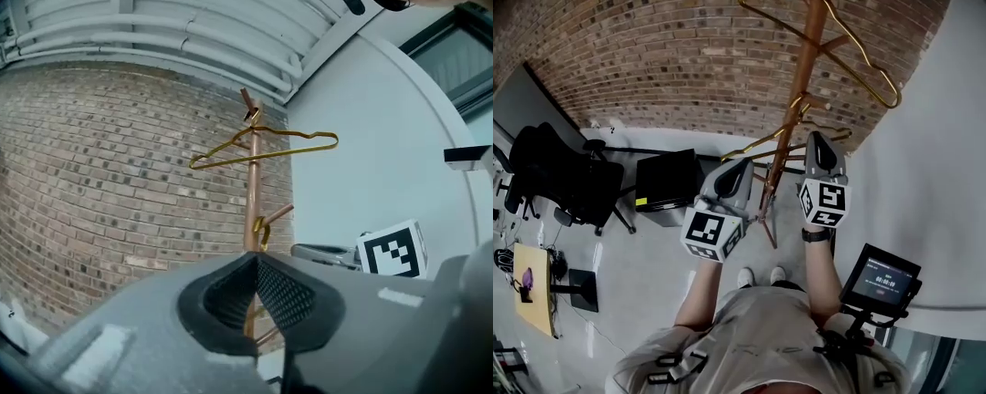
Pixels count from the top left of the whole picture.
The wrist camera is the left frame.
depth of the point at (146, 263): 57cm
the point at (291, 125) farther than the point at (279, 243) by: 26cm
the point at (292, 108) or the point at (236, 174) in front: the point at (236, 174)
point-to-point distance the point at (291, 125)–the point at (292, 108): 22cm
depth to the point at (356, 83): 56cm
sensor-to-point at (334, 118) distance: 74cm
